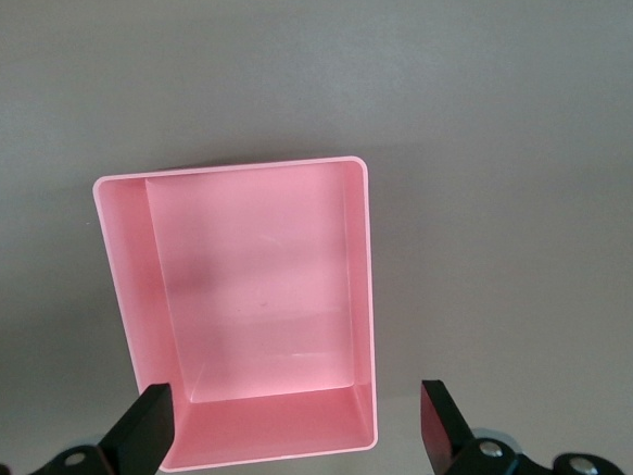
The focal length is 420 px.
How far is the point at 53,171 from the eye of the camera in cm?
45.6

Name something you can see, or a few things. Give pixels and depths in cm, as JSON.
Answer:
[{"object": "pink bin", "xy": [122, 266], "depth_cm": 40.7}]

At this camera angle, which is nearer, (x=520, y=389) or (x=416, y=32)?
(x=416, y=32)

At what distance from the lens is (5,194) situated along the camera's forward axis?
460mm

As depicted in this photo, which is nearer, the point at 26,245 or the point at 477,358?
the point at 26,245

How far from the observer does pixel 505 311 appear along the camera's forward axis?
0.536 m

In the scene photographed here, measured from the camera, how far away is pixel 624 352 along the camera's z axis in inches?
22.27

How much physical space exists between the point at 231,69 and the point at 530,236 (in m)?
0.398

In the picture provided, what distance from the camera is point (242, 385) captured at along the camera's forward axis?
546 millimetres

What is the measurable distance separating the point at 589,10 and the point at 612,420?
551 millimetres

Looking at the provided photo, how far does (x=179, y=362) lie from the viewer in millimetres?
532

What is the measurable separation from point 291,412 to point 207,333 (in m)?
0.143

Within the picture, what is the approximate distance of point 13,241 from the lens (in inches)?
18.73

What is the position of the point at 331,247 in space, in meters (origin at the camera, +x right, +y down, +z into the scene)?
(0.018, 0.011, 0.498)

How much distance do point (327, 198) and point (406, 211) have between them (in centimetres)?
9.5

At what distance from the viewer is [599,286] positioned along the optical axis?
53.4 cm

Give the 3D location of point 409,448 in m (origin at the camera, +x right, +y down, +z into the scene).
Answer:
(0.132, 0.298, 0.590)

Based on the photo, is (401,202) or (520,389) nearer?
(401,202)
